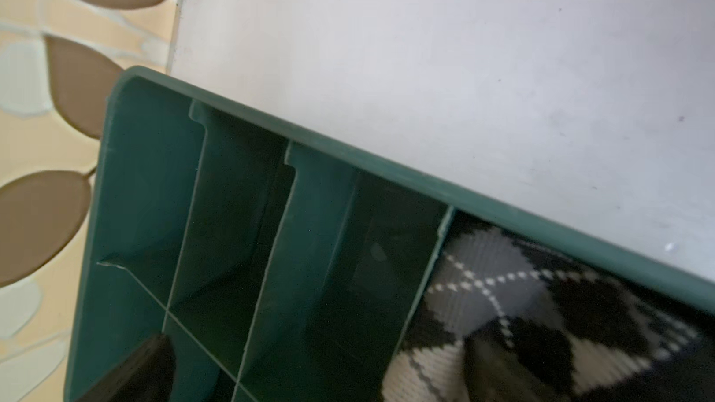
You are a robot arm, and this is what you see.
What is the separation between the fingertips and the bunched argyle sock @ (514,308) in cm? 6.0
